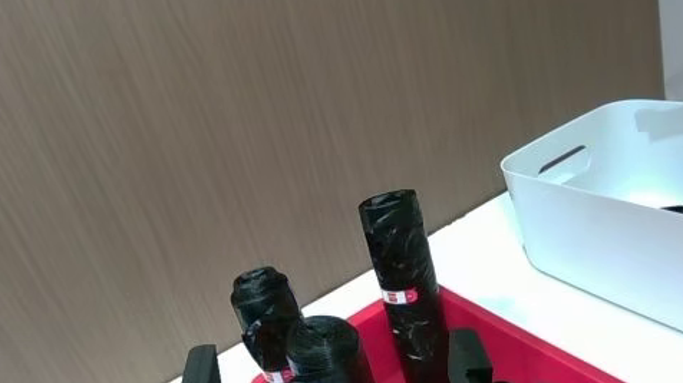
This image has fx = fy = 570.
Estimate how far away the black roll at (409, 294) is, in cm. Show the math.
True size: about 4.4 cm
Edges: (384, 301), (438, 288)
Apparent size = sqrt((438 - 384)^2 + (301 - 288)^2) = 56 px
Distance from the camera = focal length * true size / apparent size = 570 * 4.4 / 56 = 44.8 cm
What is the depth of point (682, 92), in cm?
85.0
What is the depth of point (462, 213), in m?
0.729
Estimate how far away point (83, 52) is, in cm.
48.8
